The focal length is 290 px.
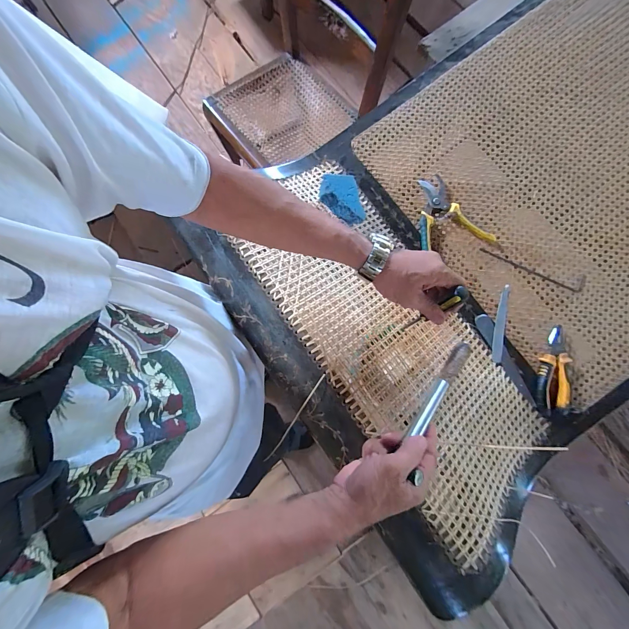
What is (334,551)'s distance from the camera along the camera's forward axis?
1148 millimetres

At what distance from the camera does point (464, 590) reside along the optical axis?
1.273ft

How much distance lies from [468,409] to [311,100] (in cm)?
110.3

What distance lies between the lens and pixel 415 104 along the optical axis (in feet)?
2.001

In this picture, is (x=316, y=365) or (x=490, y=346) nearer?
(x=316, y=365)

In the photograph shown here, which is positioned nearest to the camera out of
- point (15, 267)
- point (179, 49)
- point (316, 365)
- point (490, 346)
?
point (15, 267)

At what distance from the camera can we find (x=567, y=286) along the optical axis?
551 millimetres

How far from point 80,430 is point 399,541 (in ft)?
1.396

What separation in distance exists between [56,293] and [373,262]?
0.298m

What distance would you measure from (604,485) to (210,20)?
114.17 inches

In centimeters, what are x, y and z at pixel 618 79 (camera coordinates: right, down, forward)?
(62.4, -48.2, 59.3)

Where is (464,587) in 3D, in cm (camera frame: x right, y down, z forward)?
(20.0, 36.6, 38.8)

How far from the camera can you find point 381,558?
1.128m

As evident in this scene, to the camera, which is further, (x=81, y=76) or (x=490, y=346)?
(x=490, y=346)

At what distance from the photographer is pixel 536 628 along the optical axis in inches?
42.44

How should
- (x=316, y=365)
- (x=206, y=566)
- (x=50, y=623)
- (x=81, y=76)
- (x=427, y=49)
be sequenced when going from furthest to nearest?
(x=427, y=49) > (x=316, y=365) > (x=206, y=566) > (x=50, y=623) > (x=81, y=76)

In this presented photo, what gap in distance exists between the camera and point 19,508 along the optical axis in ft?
0.503

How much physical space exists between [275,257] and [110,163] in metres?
0.283

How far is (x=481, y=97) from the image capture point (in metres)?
0.606

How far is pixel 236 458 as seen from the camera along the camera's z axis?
492 mm

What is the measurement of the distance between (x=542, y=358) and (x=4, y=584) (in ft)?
2.274

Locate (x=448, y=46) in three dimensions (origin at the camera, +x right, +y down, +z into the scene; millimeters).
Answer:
(352, -703, 760)
